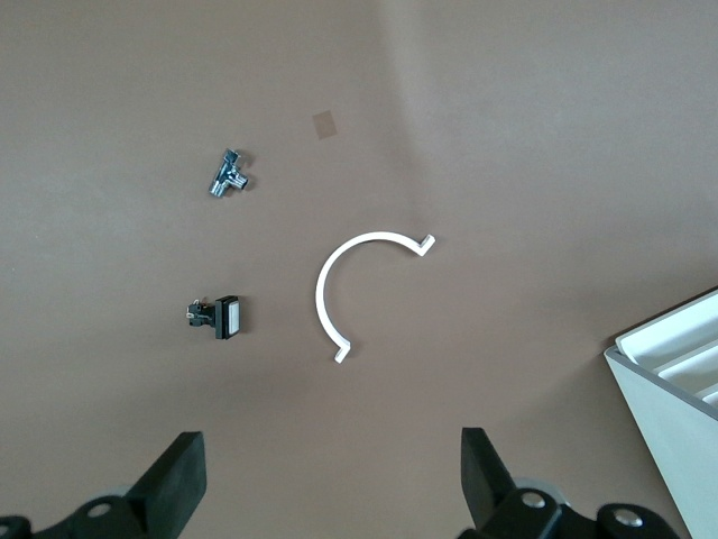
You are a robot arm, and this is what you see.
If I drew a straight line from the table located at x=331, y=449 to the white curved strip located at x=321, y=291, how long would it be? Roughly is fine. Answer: about 224 mm
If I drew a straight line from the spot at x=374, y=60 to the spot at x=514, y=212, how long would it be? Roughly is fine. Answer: about 255 mm
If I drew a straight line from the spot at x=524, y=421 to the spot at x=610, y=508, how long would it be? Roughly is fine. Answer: about 535 mm
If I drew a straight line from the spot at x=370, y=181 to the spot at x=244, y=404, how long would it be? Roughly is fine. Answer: about 341 mm
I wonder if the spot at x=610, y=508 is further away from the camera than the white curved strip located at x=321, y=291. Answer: no
